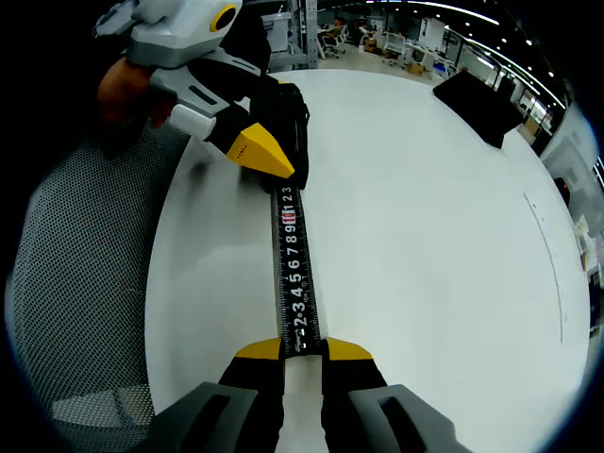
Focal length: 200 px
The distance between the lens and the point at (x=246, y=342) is 13 centimetres.
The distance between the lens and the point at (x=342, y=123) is 23 centimetres.
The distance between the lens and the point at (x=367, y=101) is 27 centimetres.
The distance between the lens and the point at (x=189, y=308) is 14 centimetres.
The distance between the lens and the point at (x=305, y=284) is 12 centimetres.
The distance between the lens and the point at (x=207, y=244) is 16 centimetres.
